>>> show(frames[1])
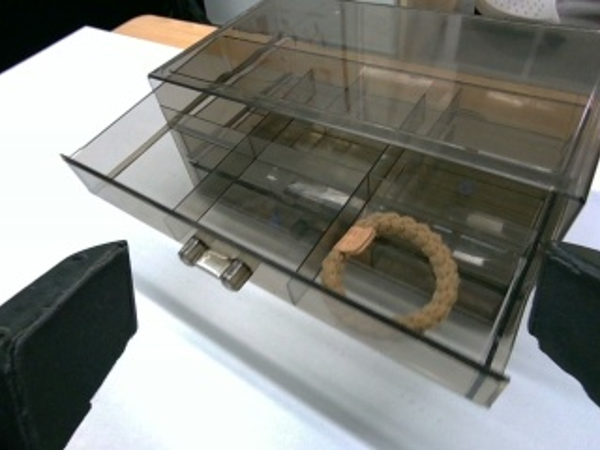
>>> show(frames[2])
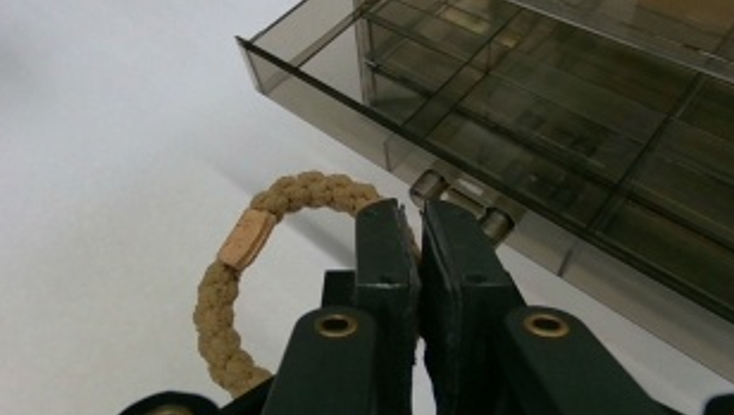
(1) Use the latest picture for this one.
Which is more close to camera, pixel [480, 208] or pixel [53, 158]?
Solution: pixel [480, 208]
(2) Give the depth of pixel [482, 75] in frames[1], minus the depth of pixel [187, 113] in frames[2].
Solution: -10.1 cm
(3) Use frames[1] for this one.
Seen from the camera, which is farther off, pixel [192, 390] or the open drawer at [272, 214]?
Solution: the open drawer at [272, 214]
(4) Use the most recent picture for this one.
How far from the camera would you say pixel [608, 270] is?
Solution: about 14.4 cm
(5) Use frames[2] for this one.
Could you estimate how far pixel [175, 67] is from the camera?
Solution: about 35.6 cm
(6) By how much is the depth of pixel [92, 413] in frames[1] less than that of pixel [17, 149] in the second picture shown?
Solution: 10.4 cm
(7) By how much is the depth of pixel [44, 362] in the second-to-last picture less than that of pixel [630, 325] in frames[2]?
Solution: 16.3 cm
